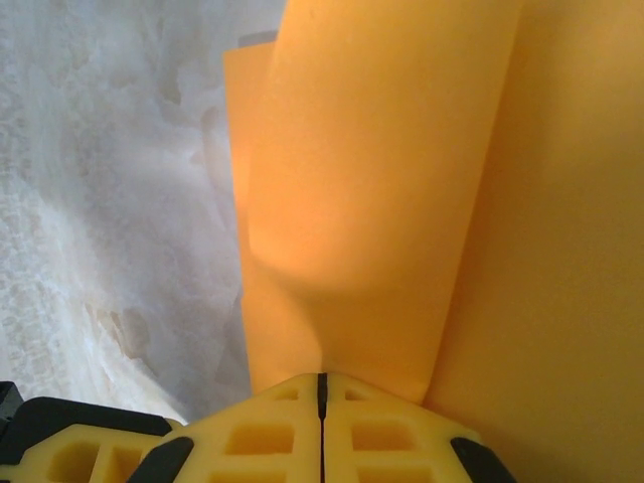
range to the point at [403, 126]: 6.6cm
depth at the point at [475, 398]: 7.1cm
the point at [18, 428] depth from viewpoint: 9.7cm
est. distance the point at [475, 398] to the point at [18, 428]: 10.8cm
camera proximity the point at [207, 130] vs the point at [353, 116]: the point at [353, 116]
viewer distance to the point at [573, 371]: 5.9cm
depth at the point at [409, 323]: 7.6cm
